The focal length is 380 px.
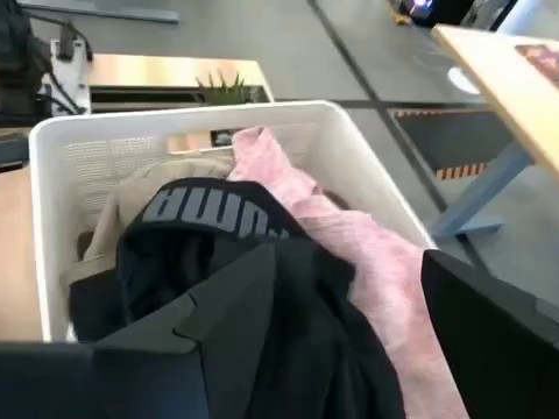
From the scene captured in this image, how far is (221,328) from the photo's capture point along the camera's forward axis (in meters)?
0.070

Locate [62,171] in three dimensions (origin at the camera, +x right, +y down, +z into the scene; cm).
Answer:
(-19.4, -3.4, 35.4)

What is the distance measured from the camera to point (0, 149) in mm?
345

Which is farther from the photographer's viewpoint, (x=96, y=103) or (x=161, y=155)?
(x=96, y=103)

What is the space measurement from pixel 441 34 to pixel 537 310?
117.7 centimetres

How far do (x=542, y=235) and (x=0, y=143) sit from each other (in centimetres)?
226.3

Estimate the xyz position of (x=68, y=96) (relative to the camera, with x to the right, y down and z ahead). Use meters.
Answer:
(-0.319, -0.172, 0.594)

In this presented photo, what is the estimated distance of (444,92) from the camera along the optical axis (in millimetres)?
2403

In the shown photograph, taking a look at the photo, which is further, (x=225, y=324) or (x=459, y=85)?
(x=459, y=85)

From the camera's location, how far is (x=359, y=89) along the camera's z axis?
2184 millimetres

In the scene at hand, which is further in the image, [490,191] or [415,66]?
[415,66]

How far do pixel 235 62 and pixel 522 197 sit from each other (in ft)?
6.428

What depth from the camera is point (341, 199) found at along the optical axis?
441mm

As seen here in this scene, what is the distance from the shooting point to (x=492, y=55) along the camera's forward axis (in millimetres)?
1025

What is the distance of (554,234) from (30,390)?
2425 mm

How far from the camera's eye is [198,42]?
6.727 ft

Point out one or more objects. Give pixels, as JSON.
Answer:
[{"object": "white logo", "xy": [200, 208]}, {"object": "black garment", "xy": [287, 314]}]

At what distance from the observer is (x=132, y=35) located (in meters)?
1.949
